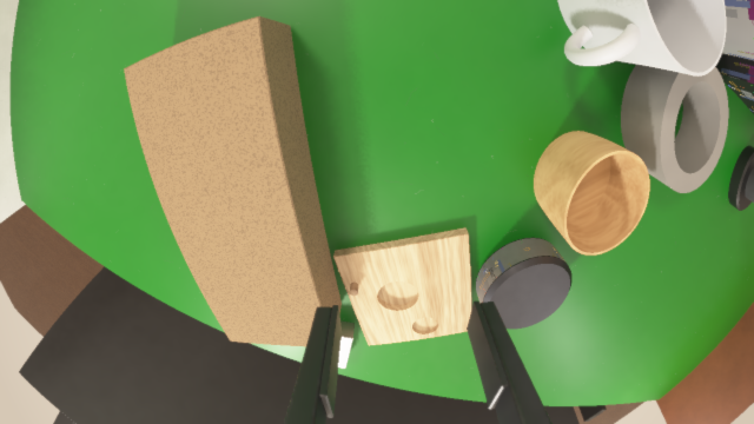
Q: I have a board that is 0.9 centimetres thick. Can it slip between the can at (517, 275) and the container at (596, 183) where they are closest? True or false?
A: True
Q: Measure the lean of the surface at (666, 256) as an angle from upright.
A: 90 degrees
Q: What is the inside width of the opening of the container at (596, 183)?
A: 7.5 centimetres
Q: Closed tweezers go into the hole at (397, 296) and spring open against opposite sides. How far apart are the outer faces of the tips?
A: 3.7 centimetres
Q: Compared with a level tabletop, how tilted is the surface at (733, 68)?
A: 90 degrees
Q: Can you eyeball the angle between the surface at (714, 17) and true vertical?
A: 0 degrees
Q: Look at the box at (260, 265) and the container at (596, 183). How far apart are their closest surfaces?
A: 16.4 centimetres
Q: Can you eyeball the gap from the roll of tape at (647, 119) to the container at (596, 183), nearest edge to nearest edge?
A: 2.0 centimetres
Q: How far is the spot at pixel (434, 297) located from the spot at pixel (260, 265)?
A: 15.0 centimetres
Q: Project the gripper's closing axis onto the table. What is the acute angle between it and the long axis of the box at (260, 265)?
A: 85 degrees
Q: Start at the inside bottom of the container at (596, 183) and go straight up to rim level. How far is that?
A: 4.7 centimetres
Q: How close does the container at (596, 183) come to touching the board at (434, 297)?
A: 6.2 centimetres
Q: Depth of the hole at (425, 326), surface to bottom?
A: 0.5 centimetres
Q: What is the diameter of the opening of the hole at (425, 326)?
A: 2.6 centimetres
